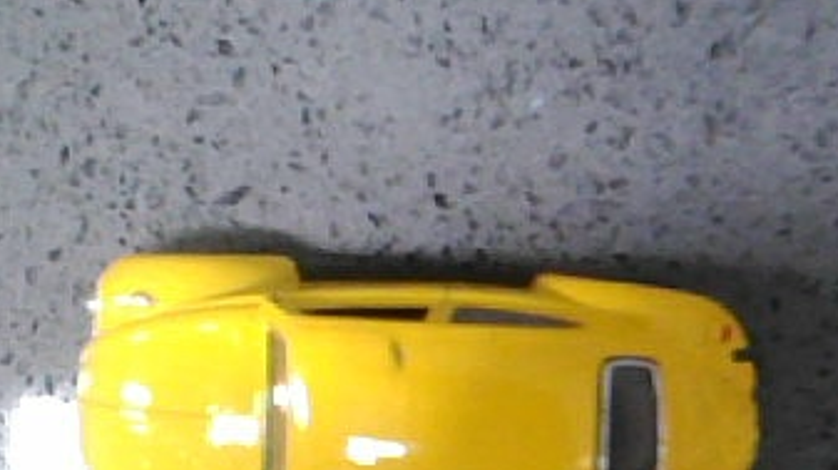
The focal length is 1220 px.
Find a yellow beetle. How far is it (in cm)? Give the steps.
Pixel: (555, 426)
Edges: (79, 399), (754, 442)
Size in the image = sqrt((754 - 79)**2 + (442 - 399)**2) = 676 px
Physical size ~ 9.9 cm
Depth = focal length * physical size / size in the image = 1220 * 9.9 / 676 = 17.9 cm
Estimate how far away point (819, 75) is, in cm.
19.9
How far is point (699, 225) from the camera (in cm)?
20.0
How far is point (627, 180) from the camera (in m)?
0.200
